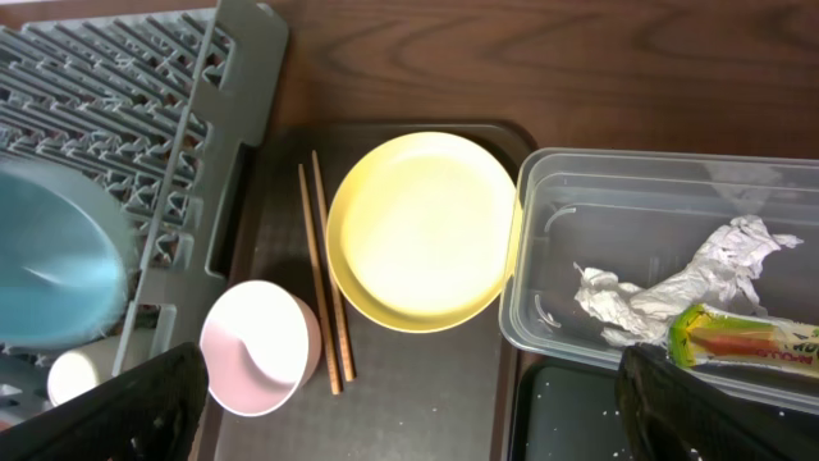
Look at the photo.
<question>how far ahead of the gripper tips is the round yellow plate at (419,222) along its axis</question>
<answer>12 in</answer>
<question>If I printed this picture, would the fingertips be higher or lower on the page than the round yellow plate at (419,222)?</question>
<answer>Lower</answer>
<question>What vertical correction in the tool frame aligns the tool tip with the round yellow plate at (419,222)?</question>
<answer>Down: 4 in</answer>
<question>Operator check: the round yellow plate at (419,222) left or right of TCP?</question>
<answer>Right</answer>
